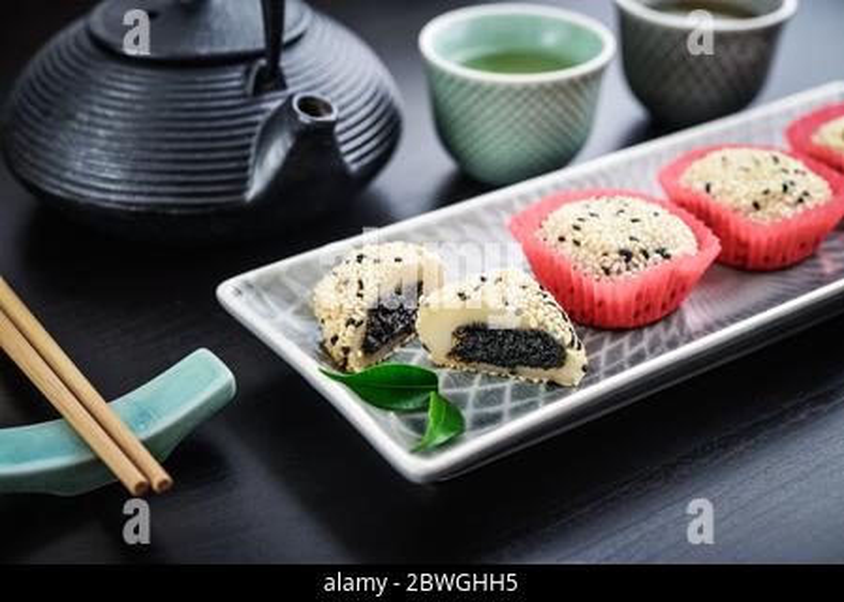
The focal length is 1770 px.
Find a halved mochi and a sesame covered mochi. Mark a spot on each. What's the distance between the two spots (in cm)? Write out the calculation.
Halved mochi: pixel (500, 330), depth: about 45.2 cm
Sesame covered mochi: pixel (613, 254), depth: about 47.3 cm
Offset in the image plane: about 3.7 cm
Depth offset = 47.3 - 45.2 = 2.1 cm
Straight-line distance = sqrt(offset in the image plane^2 + depth offset^2) = sqrt(3.7^2 + 2.1^2) = 4.3 cm
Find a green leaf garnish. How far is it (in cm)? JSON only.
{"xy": [391, 386], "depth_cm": 43.6}
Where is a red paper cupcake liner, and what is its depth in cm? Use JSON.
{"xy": [621, 290], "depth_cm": 46.6}
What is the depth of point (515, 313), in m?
0.45
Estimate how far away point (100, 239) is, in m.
0.52
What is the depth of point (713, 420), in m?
0.45
